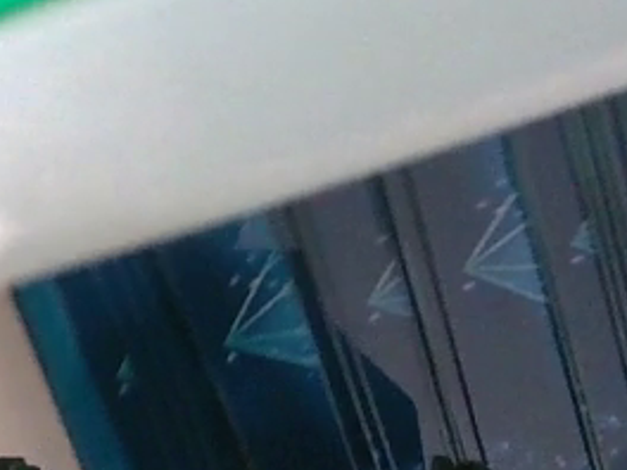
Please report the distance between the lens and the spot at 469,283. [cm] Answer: 11.3 cm, roughly.
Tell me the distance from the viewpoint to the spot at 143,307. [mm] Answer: The depth is 116 mm.
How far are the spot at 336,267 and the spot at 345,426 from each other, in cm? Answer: Approximately 2.1 cm.
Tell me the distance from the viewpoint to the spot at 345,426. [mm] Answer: Close to 119 mm.
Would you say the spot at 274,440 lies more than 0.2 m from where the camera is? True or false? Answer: false
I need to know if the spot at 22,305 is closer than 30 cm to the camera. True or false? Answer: true
